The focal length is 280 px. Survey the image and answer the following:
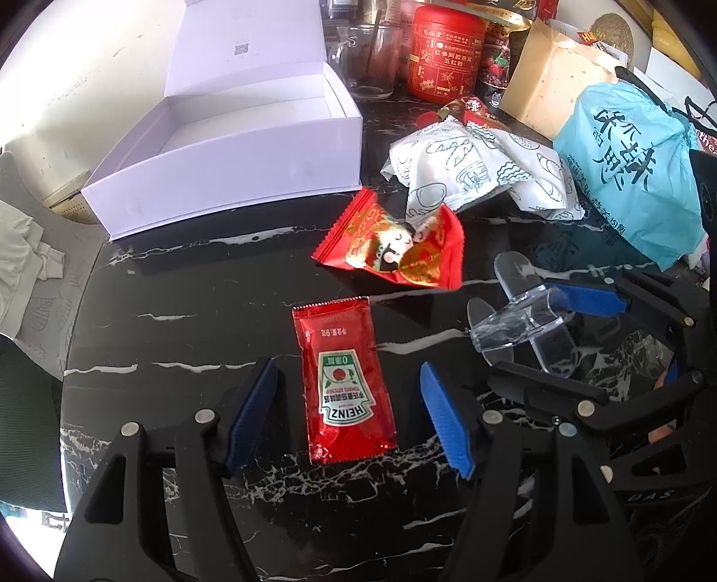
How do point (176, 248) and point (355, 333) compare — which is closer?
point (355, 333)

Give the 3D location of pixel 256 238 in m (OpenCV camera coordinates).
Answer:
(-0.060, -0.032, 0.169)

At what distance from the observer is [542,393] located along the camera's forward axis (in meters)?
0.081

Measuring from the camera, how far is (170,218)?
175mm

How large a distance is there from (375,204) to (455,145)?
6.5cm

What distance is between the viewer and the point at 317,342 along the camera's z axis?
12.4 cm

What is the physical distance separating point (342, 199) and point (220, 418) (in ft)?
0.525

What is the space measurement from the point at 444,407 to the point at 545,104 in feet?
1.500

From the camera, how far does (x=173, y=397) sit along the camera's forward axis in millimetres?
113

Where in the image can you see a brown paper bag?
[556,76]

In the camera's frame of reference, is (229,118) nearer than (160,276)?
No

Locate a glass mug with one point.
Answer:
(370,61)

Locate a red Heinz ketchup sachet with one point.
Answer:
(347, 385)

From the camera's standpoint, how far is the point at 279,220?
7.01 inches

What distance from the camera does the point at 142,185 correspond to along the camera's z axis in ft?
0.472

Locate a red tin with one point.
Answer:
[446,52]

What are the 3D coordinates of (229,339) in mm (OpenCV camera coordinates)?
(-63, 27, 132)

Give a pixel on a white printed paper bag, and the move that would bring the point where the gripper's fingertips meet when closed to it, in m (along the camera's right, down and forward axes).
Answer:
(480, 175), offset (0.079, -0.103, 0.014)

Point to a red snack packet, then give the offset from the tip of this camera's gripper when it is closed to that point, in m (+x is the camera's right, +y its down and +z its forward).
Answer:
(395,246), offset (0.022, -0.055, 0.004)

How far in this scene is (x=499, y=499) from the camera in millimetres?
42

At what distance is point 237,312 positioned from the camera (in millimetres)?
141

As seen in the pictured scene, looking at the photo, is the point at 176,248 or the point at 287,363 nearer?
the point at 287,363

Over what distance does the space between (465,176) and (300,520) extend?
0.202 meters
